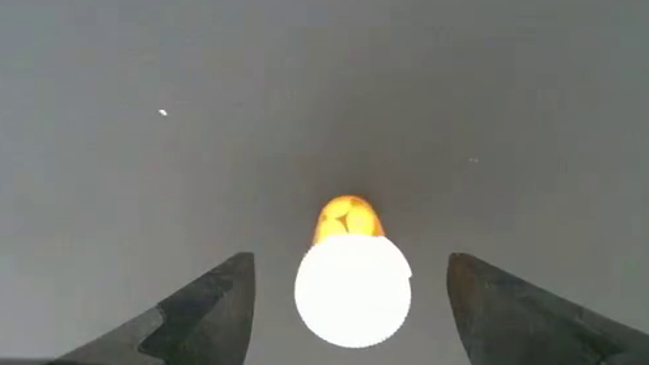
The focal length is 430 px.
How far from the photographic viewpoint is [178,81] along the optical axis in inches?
6.29

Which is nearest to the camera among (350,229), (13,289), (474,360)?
(474,360)

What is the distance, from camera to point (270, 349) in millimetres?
176

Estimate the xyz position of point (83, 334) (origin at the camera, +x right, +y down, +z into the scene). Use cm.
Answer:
(-10.6, 6.7, 17.8)

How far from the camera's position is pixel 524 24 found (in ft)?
0.502

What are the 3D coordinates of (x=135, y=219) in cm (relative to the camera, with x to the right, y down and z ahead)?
(-7.7, 1.5, 16.9)

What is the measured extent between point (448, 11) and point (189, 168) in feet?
0.365

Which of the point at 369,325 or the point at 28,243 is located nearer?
the point at 369,325

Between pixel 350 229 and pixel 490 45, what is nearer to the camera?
pixel 350 229

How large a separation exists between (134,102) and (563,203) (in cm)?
16.8

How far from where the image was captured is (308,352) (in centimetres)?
17.6

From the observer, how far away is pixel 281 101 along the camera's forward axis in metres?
0.160

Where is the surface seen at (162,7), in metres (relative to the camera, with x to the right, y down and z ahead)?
(-0.059, -0.064, 0.156)

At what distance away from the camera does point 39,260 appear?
0.568ft

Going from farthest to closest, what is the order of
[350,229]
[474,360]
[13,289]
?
1. [13,289]
2. [350,229]
3. [474,360]

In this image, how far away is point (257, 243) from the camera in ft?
0.554

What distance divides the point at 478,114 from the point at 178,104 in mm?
112

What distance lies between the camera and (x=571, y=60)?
15.4 cm

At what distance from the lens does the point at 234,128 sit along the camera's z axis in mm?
162

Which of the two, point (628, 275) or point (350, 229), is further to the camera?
point (628, 275)

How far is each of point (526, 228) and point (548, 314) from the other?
0.102 m

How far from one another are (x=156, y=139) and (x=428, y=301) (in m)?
0.126

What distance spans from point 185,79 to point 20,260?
4.20 inches
